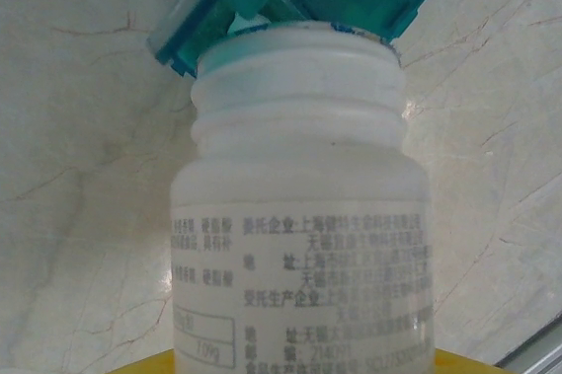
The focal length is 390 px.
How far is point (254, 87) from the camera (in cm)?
5.6
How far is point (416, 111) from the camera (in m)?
0.13
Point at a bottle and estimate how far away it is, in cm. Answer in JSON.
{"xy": [301, 250], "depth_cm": 5.2}
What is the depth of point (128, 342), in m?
0.13
